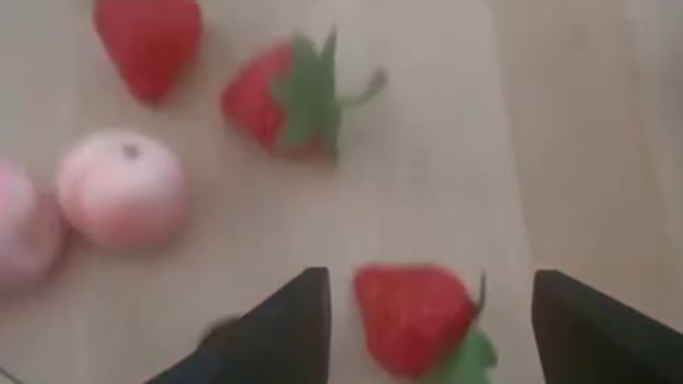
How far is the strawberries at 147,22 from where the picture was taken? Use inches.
Depth: 6.8 inches.

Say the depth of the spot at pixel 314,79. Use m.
Estimated at 0.166 metres.

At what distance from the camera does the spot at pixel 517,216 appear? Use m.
Around 0.186 metres.

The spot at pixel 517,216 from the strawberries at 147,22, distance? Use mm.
I'd say 127 millimetres.

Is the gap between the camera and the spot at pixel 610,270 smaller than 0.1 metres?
Nope

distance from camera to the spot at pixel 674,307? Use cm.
Approximately 17.9 centimetres.

